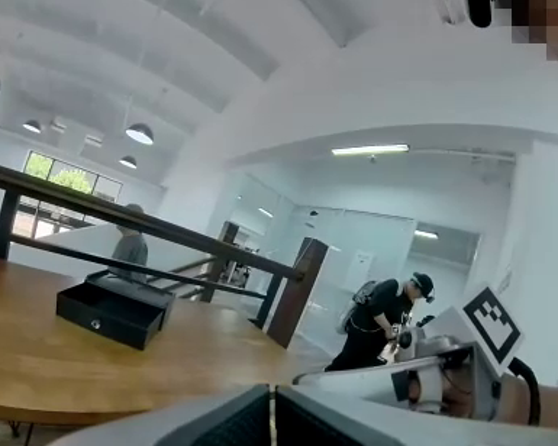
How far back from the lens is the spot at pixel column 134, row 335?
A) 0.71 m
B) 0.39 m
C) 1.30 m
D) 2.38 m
B
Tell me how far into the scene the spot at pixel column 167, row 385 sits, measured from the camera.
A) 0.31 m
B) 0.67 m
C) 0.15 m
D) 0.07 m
A
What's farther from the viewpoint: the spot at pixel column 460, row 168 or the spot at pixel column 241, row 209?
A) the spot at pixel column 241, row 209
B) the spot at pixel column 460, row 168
A
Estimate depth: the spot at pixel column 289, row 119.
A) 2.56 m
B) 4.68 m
A
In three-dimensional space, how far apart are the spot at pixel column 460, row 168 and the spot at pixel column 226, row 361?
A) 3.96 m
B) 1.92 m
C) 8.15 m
A
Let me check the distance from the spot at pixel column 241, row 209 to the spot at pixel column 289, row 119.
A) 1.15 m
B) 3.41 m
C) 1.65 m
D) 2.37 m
D
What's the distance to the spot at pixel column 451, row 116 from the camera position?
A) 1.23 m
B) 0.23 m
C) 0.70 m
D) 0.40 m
A
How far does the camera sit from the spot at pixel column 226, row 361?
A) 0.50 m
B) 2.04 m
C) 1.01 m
A
